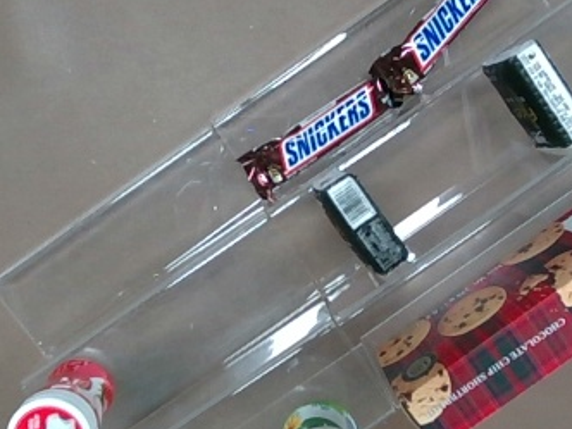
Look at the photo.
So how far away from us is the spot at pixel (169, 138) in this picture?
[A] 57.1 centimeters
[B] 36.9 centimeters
[A] 57.1 centimeters
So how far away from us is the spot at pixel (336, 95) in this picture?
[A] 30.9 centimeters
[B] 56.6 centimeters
[B] 56.6 centimeters
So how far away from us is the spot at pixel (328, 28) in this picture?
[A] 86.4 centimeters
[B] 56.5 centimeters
[B] 56.5 centimeters
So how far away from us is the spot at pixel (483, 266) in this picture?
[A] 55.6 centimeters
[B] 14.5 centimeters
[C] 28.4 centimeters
[A] 55.6 centimeters
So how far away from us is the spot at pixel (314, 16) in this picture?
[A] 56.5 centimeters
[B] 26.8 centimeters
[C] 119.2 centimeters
[A] 56.5 centimeters
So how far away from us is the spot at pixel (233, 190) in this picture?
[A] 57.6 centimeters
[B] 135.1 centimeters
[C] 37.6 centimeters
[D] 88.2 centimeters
[A] 57.6 centimeters
